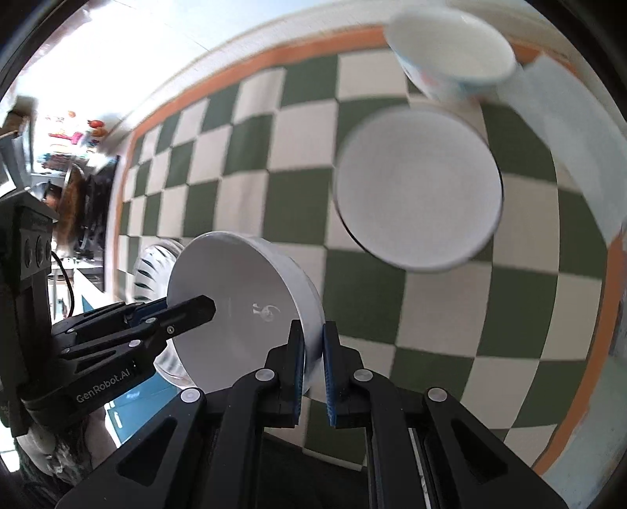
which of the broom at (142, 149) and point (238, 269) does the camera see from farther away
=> no broom visible
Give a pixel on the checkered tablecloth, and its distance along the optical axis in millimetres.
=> (392, 333), 201 millimeters
